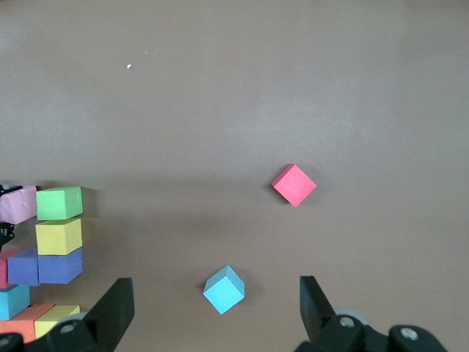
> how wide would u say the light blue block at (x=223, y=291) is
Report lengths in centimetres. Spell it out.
eight centimetres
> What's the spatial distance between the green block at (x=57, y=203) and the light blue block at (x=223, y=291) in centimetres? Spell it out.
thirty-seven centimetres
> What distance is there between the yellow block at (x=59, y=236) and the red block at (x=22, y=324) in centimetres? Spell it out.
twenty-one centimetres
